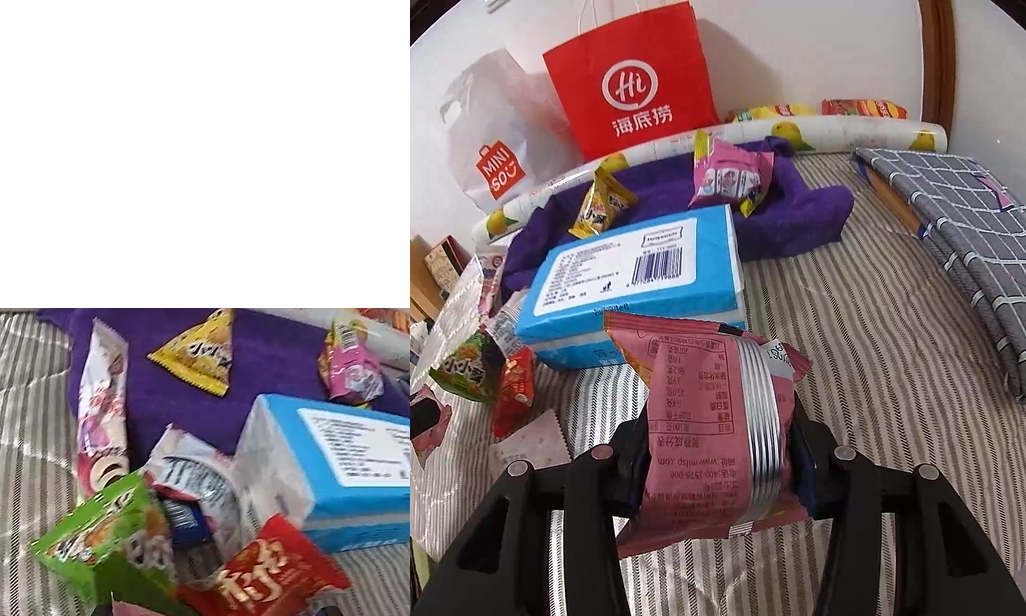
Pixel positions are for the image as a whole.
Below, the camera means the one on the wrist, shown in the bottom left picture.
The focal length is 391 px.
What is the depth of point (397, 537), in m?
0.265
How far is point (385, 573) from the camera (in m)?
0.252
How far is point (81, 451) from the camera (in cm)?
19.0
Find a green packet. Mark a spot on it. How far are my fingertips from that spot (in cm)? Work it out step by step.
Where the fingertips would meet: at (215, 615), depth: about 13.1 cm
Green packet: at (110, 536), depth: about 14.6 cm
Forward = object depth - fingertip depth = 14.6 - 13.1 = 1.5 cm
Right of the fingertips: about -4.1 cm
Down from the fingertips: about -2.6 cm
Distance = sqrt(forward^2 + right^2 + down^2) = sqrt(1.5^2 + (-4.1)^2 + (-2.6)^2) = 5.1 cm
